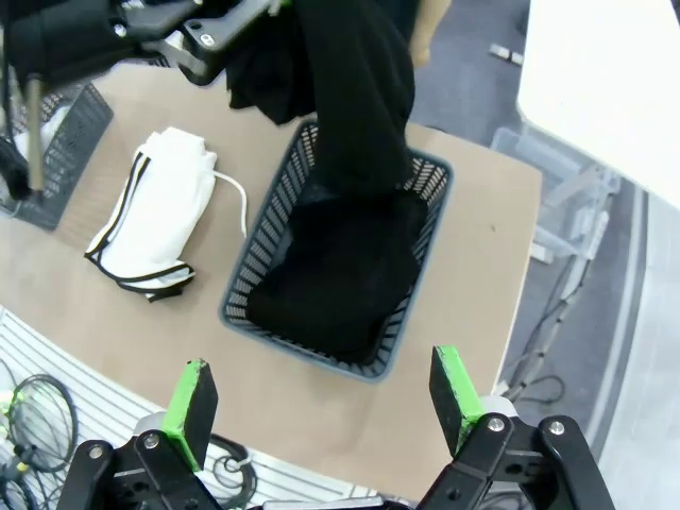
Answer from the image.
the surface at [587, 245] camera depth:
1427 millimetres
spatial distance the surface at [564, 106] to the surface at [511, 440]:
810 millimetres
camera range to the surface at [65, 395]:
681 millimetres
depth gap the surface at [259, 428] vs the surface at [511, 440]:
458 millimetres
